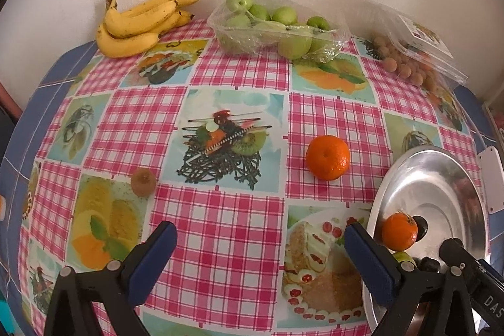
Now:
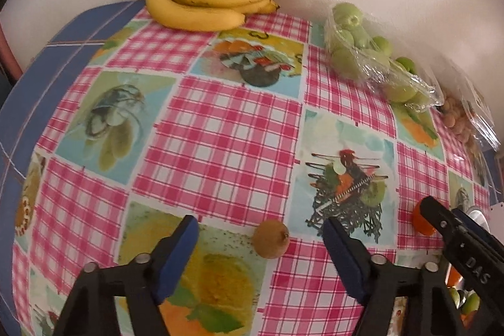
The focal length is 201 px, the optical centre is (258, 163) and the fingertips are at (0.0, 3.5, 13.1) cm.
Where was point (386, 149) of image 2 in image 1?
[271, 102]
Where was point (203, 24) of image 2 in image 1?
[130, 49]
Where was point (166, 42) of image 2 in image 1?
[111, 69]
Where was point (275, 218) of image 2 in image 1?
[155, 171]
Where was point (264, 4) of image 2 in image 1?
[175, 18]
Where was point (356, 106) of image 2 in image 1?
[241, 74]
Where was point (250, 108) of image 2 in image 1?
[150, 100]
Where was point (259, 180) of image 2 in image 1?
[147, 146]
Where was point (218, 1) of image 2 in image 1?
[136, 29]
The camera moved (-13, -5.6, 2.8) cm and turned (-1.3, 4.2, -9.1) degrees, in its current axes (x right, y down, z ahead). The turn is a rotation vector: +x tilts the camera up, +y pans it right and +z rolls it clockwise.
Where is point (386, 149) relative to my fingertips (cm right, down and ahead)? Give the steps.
Match in image 1: (271, 102)
Lens distortion: too large to triangulate
Estimated depth ~ 18.9 cm
Right of the camera ~ 14.0 cm
Down from the camera ~ -1.6 cm
Offset = (right, down, depth) - fingertips = (14.0, -1.6, 18.9) - (0.0, 3.5, 13.1) = (14.0, -5.1, 5.8) cm
Would closing now pinch that exact spot? no
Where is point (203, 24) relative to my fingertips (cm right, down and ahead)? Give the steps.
Match in image 1: (130, 49)
Lens distortion: too large to triangulate
Estimated depth ~ 20.1 cm
Right of the camera ~ -7.0 cm
Down from the camera ~ -17.4 cm
Offset = (right, down, depth) - fingertips = (-7.0, -17.4, 20.1) - (0.0, 3.5, 13.1) = (-7.0, -20.9, 7.0) cm
Would closing now pinch that exact spot? no
